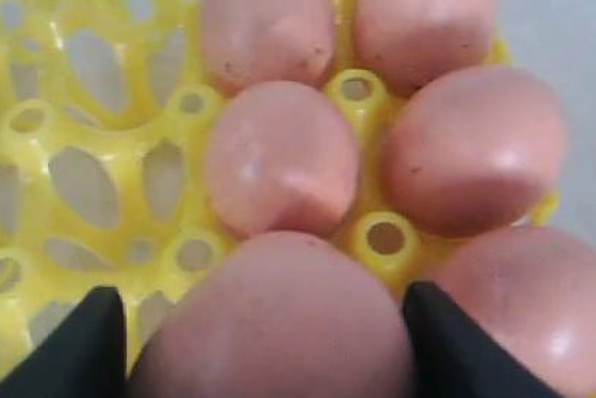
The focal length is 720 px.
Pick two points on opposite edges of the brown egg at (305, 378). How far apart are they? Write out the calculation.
Physical size ≈ 4.0 cm
Endpoints: (130, 378), (413, 378)
Size in the image = 413 − 130 = 283 px
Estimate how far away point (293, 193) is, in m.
0.18
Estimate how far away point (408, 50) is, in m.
0.21
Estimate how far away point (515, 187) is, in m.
0.18
